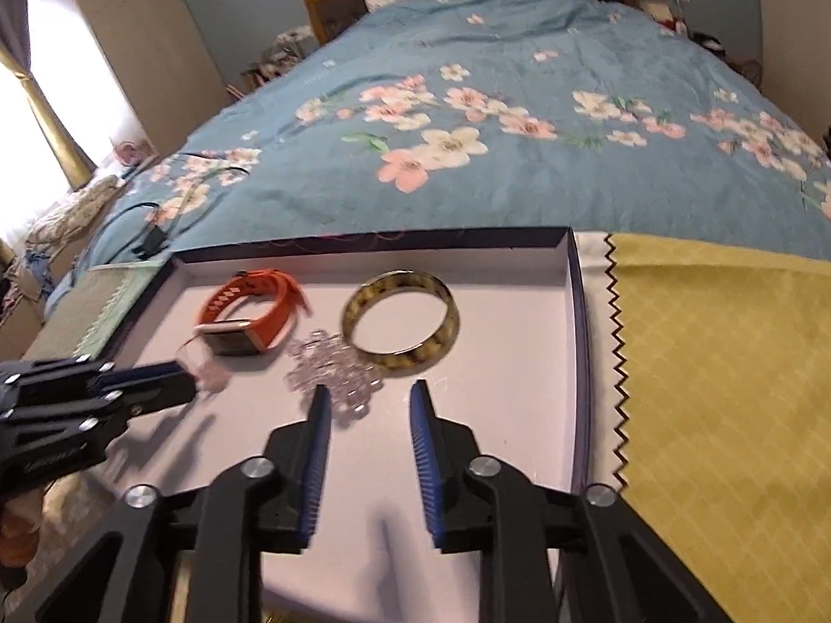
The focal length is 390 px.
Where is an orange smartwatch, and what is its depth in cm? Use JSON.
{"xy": [231, 338], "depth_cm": 21.5}
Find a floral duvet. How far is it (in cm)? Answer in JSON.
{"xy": [524, 102], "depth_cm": 57.3}
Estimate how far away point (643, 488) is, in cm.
11.0
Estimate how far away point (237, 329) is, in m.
0.210
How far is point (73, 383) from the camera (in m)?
0.173
